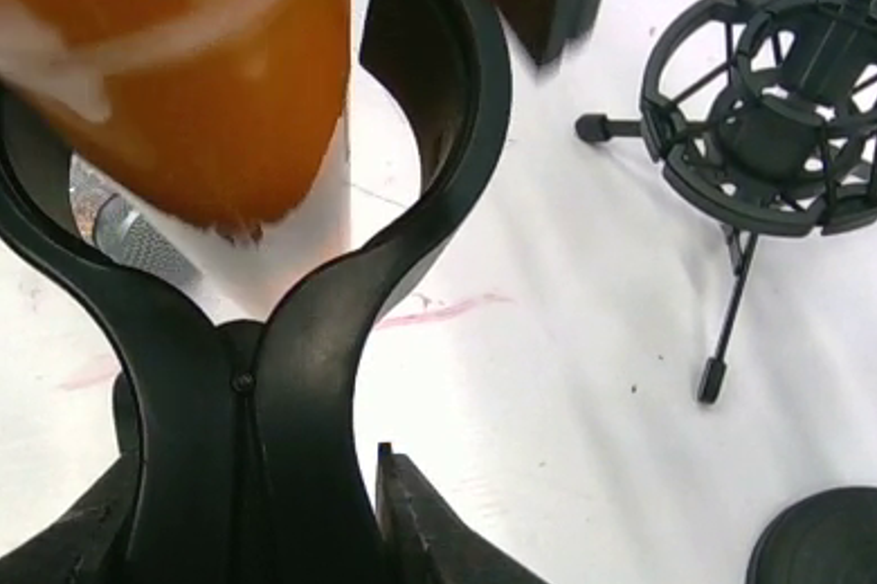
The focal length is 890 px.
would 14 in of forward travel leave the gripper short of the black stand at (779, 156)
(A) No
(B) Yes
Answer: A
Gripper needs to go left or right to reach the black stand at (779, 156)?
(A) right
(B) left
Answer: A
